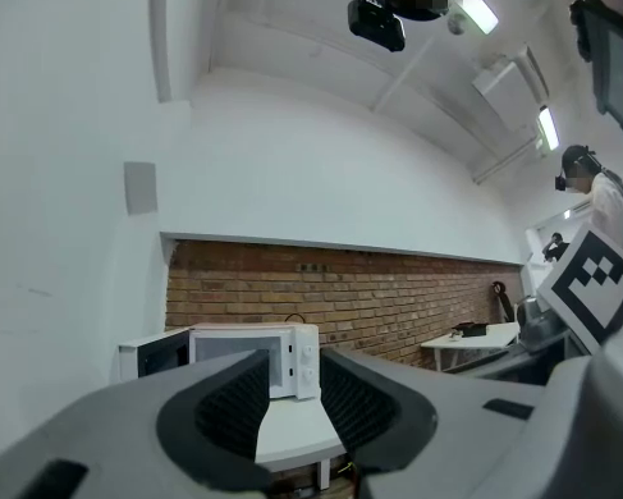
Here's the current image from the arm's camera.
Input: dist the surface at x=221, y=288 to the surface at x=427, y=357? Use a full sentence.
Output: The surface at x=221, y=288 and the surface at x=427, y=357 are 60.0 inches apart.
Input: What is the direct line distance between the surface at x=440, y=170 and the surface at x=136, y=355? Use a full sentence.
Output: In the real scene, the surface at x=440, y=170 and the surface at x=136, y=355 are separated by 108.5 inches, point to point.
Input: For the log: distance between the surface at x=196, y=338 and the surface at x=413, y=117? Use a full sentence.
Output: Taking depth into account, the surface at x=196, y=338 and the surface at x=413, y=117 are 112.2 inches apart.
Input: i need the depth for the surface at x=136, y=355
Use a full sentence.
Output: In camera coordinates, the surface at x=136, y=355 has a depth of 7.2 inches.
Input: Which one is closer up, the surface at x=196, y=338 or the surface at x=413, y=117? Use a full sentence.
Output: Between the surface at x=196, y=338 and the surface at x=413, y=117, the one closer to the camera is the surface at x=196, y=338.
Input: At what distance from the camera does the surface at x=427, y=357 appear? Use a full sentence.
Output: The z-distance from the camera to the surface at x=427, y=357 is 49.1 inches.
Input: depth from camera for the surface at x=221, y=288
Use a full sentence.
Output: From the look of it, the surface at x=221, y=288 is 35.5 inches from the camera.
